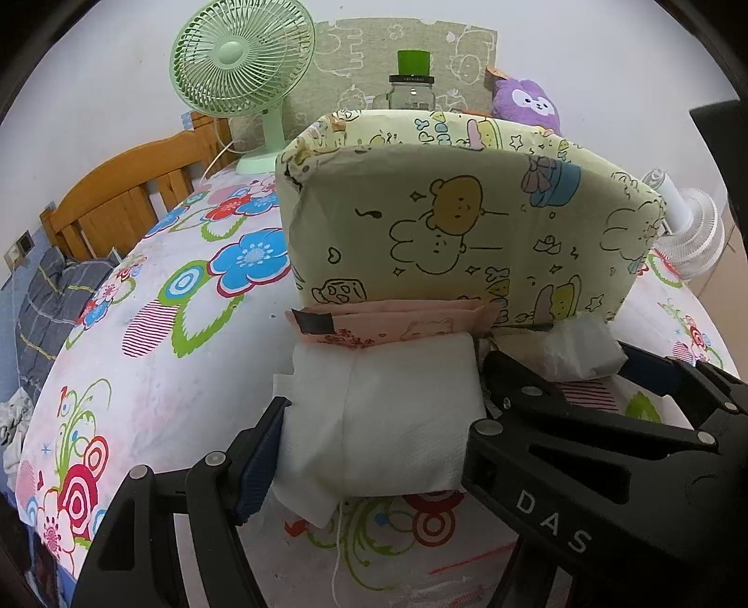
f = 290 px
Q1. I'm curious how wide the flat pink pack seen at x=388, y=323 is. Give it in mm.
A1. 18 millimeters

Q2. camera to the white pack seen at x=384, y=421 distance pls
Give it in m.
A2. 0.088 meters

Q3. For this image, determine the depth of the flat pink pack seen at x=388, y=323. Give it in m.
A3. 0.118 meters

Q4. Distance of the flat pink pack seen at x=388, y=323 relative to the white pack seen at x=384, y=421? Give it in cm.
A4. 4.3 centimeters

